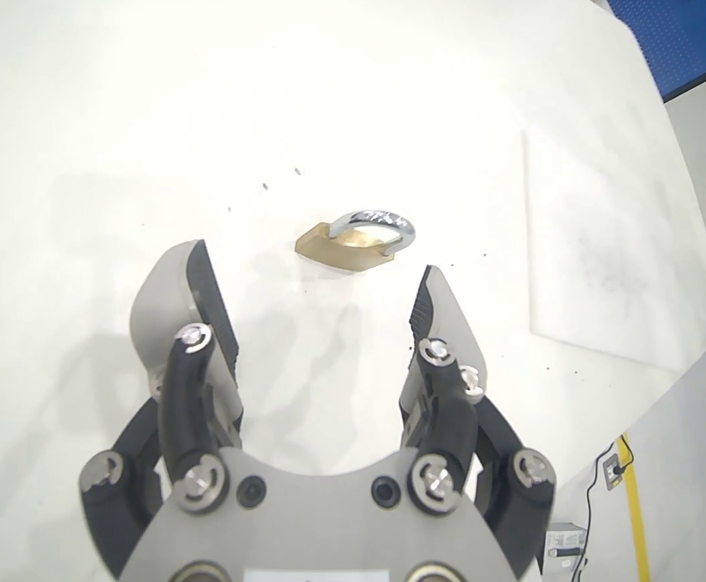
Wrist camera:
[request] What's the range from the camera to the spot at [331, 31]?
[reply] 21.3 centimeters
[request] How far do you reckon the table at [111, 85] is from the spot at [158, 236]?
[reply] 8.2 centimeters
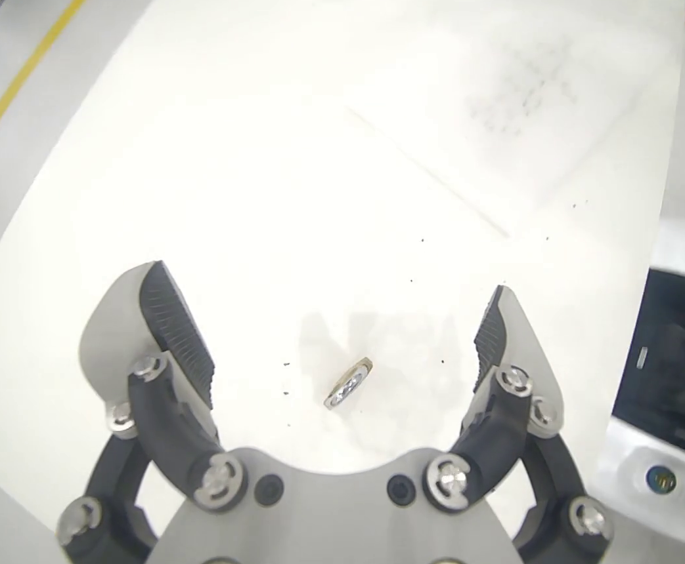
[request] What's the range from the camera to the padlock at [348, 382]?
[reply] 23.9 centimeters
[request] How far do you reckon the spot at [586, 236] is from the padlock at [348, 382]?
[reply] 23.9 centimeters
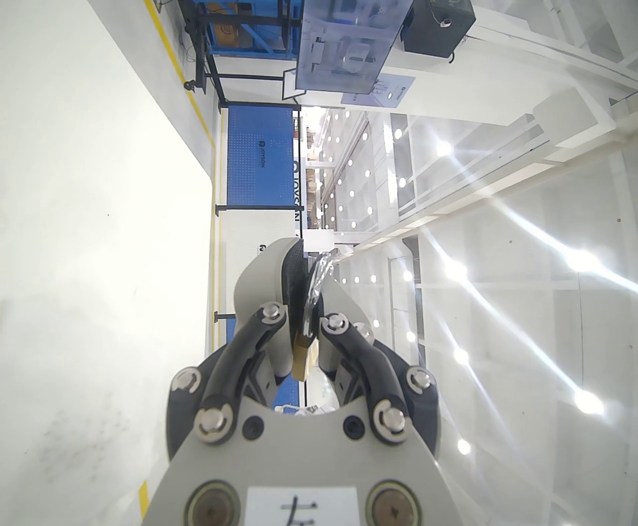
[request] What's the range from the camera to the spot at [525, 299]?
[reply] 596.3 centimeters
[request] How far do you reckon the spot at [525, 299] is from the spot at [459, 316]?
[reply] 182.5 centimeters
